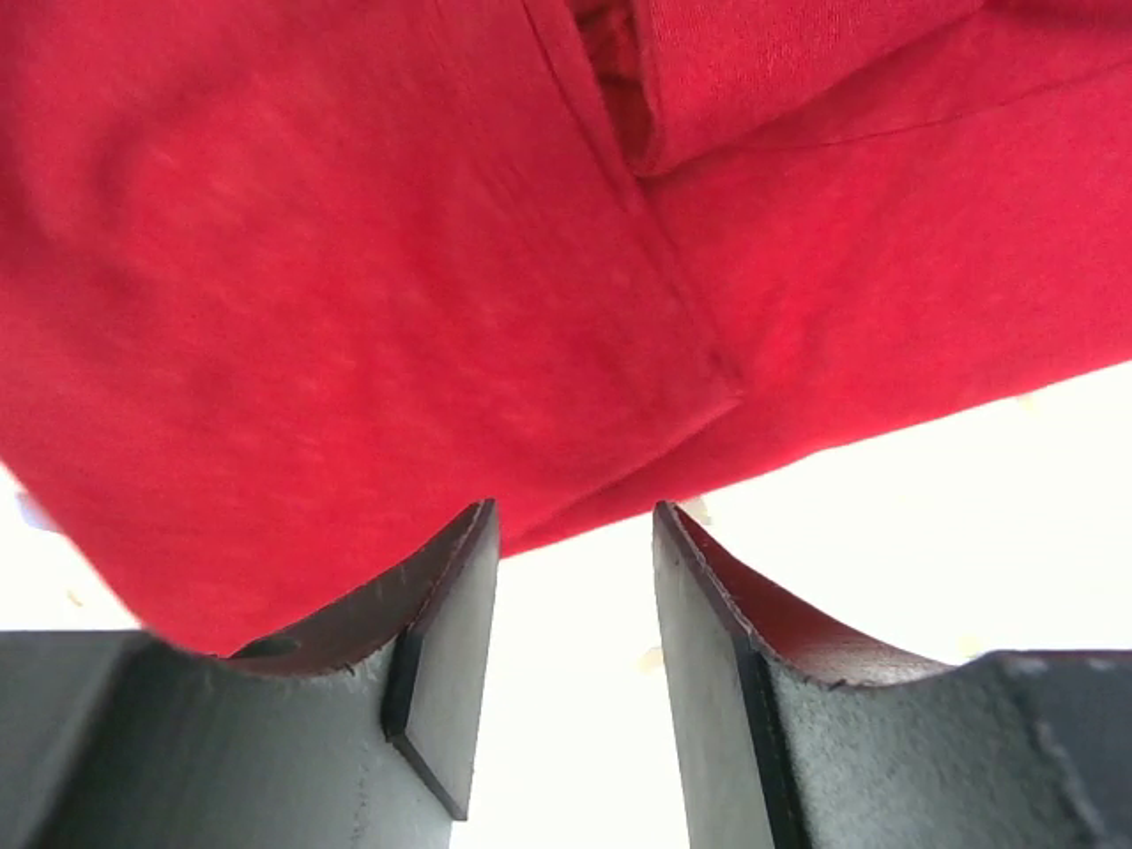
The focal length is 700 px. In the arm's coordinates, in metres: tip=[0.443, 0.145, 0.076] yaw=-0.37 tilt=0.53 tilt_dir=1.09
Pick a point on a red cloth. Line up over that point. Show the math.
Red cloth: at (391, 285)
Spot straight below the gripper: (561, 428)
Gap right in the picture ≈ -0.046 m
Gap up in the picture ≈ 0.041 m
Picture right, in the arm's axes = (cos(yaw), sin(yaw)) = (cos(-0.37), sin(-0.37)) = (0.932, -0.362)
Picture up, in the arm's axes = (-sin(yaw), cos(yaw)) = (0.362, 0.932)
Move = gap right · picture right + gap up · picture up = -0.046 · (0.932, -0.362) + 0.041 · (0.362, 0.932) = (-0.028, 0.055) m
Target = tip + move = (0.443, 0.145) + (-0.028, 0.055) = (0.415, 0.200) m
Distance to move = √((-0.028)² + 0.055²) = 0.062 m
Lined up to begin with (within 0.02 m)? 0.062 ≥ 0.02, so no
